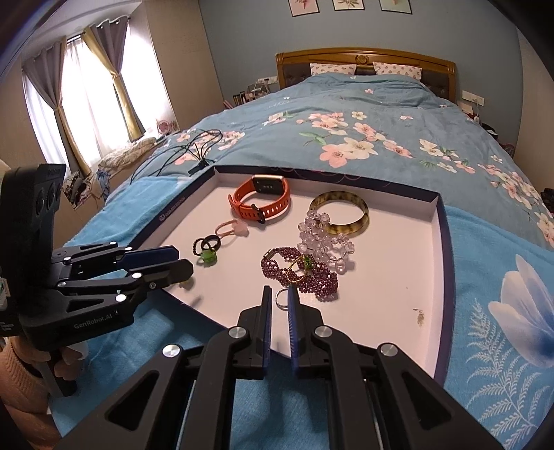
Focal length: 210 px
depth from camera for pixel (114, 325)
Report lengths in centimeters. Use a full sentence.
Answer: Pixel (114, 325) sits 8.5 cm from the camera.
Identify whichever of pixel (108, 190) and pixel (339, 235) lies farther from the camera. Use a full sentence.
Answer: Comparing pixel (339, 235) and pixel (108, 190), the more distant object is pixel (108, 190).
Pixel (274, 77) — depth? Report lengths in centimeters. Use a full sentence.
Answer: The distance from the camera to pixel (274, 77) is 188.0 cm.
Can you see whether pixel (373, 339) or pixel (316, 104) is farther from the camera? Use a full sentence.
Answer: When pixel (373, 339) and pixel (316, 104) are compared by camera distance, the farther is pixel (316, 104).
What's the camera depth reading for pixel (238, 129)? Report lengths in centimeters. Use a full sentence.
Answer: Seen from the camera, pixel (238, 129) lies at a depth of 86.2 cm.
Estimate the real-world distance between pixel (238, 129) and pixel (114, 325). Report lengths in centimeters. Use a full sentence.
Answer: Taking depth into account, pixel (238, 129) and pixel (114, 325) are 95.3 cm apart.
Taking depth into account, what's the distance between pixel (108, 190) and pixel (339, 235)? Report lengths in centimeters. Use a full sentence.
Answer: The vector from pixel (108, 190) to pixel (339, 235) has a length of 216.3 cm.
